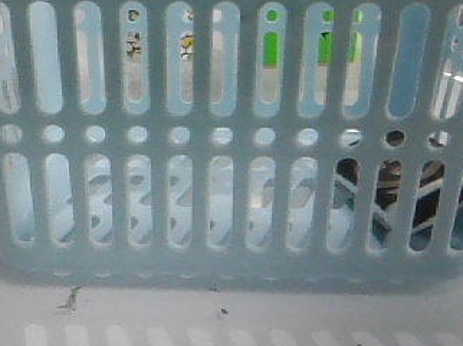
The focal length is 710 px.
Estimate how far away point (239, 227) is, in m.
0.339
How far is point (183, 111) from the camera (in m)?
0.314
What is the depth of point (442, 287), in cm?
36.0
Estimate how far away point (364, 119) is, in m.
0.309
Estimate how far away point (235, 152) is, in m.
0.320
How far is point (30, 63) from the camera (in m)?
0.303
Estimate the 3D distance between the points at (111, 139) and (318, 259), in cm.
11.8
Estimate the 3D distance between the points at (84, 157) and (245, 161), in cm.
7.4
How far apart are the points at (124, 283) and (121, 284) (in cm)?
0.2
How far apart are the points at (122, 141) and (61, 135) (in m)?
0.028
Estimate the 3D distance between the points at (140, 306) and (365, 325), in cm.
10.9
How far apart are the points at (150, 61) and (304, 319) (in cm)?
14.8
